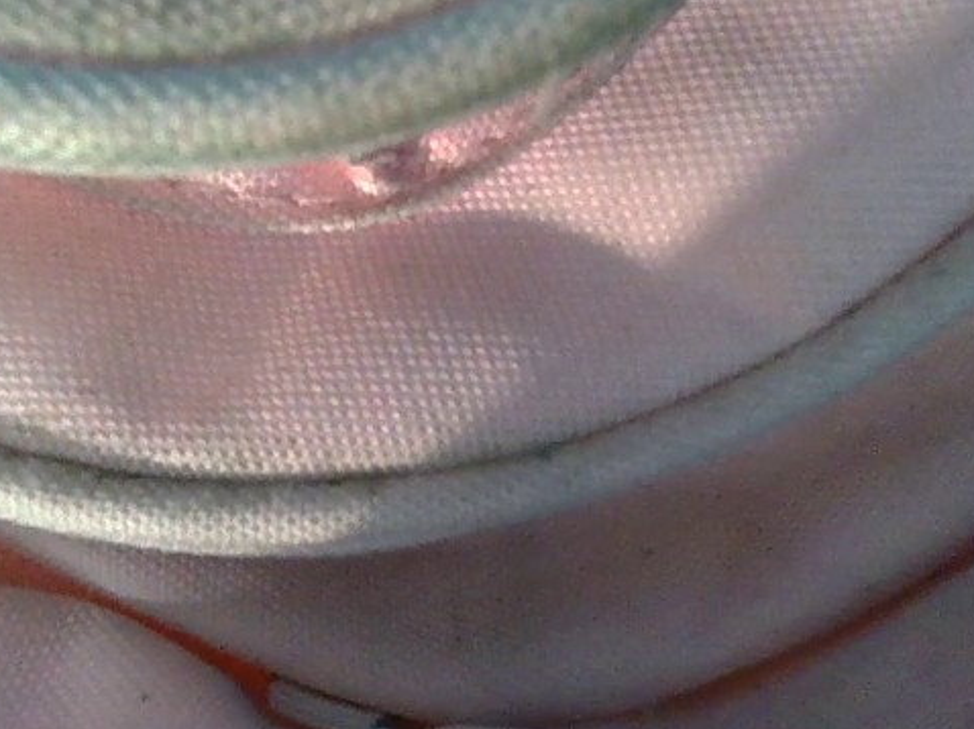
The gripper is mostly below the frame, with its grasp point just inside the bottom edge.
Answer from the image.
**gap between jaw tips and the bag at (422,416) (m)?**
0.041 metres

